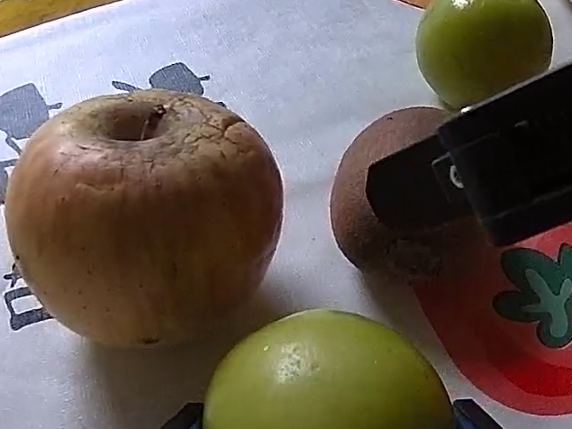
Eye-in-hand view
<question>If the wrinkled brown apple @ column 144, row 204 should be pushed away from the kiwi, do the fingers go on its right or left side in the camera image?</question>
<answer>Right.</answer>
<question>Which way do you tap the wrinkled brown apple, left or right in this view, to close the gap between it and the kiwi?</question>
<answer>Right.</answer>
